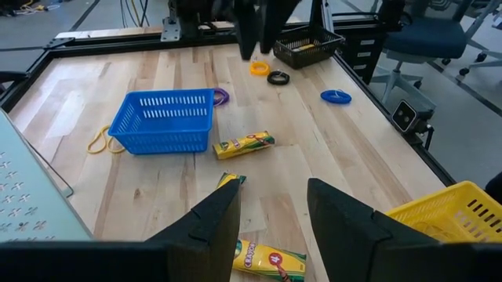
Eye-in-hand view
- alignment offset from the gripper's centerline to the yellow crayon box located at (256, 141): 0.2 inches left, 3.2 inches down.
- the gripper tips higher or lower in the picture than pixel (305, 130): Lower.
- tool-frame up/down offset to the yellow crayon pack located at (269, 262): 6.2 inches down.
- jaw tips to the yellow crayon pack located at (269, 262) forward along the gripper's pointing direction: 4.6 inches.
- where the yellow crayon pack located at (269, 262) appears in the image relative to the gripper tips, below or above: Below.
